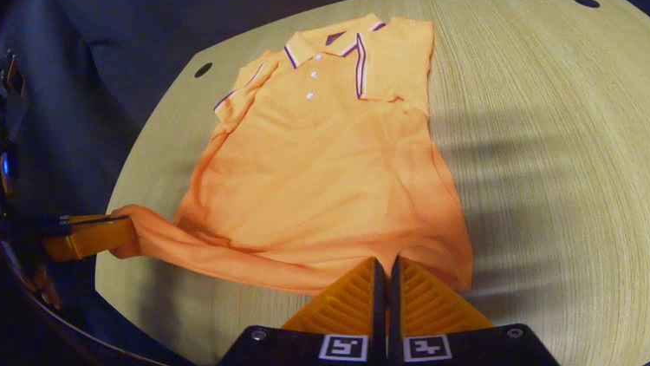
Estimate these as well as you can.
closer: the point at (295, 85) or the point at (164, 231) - The point at (164, 231)
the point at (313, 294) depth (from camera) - 20.0 centimetres
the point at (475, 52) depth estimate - 25.5 centimetres
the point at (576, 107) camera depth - 16.8 centimetres
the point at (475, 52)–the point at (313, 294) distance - 33.1 centimetres
